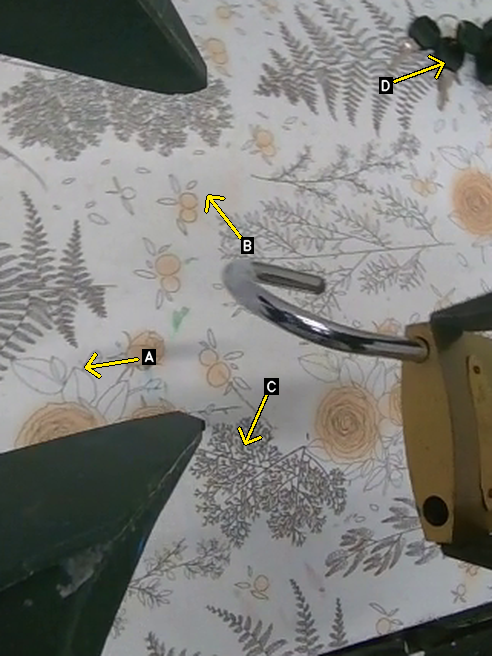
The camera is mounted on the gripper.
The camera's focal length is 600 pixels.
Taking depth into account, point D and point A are 29.9 centimeters apart.
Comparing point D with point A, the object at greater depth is point D.
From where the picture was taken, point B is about 31.6 centimeters away.
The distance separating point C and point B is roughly 12.9 centimeters.
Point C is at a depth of 30.9 centimeters.
